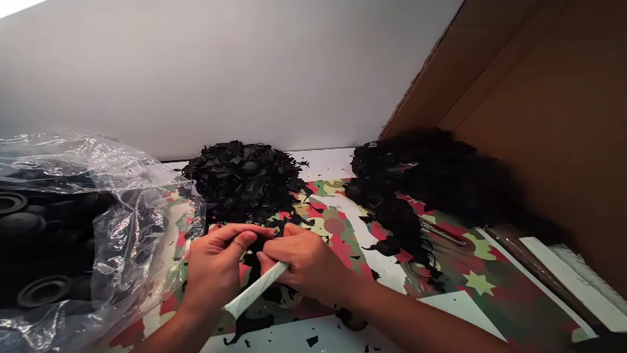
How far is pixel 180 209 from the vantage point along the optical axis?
409mm

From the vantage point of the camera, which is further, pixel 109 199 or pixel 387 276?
pixel 387 276

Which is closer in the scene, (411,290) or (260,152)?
(411,290)

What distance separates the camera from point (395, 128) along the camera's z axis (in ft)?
1.922

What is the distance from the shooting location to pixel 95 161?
0.275m

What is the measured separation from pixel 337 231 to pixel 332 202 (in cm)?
7.4

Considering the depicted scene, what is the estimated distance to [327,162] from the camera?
0.569m

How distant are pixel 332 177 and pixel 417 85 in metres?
0.314

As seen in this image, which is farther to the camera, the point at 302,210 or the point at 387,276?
the point at 302,210

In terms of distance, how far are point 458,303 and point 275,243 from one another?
295 mm

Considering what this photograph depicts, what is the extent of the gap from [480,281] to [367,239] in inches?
6.63

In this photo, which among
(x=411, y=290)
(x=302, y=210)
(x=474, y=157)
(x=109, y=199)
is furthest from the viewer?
(x=474, y=157)

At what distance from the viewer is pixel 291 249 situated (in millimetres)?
258

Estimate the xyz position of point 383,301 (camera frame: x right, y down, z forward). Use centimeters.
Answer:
(7.2, 17.8, 28.8)

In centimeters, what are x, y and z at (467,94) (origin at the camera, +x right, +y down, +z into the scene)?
(32.4, -23.5, 51.3)

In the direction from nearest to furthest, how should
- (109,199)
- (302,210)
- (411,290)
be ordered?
(109,199) < (411,290) < (302,210)

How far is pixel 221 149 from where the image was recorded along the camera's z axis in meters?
0.463

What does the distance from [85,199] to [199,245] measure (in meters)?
0.183

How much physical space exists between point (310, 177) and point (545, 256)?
1.352ft

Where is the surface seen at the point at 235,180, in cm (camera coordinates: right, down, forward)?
(-15.4, 1.0, 43.1)

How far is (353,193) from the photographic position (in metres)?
0.480

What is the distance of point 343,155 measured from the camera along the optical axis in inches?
23.41

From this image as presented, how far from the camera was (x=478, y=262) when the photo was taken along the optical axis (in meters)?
0.438
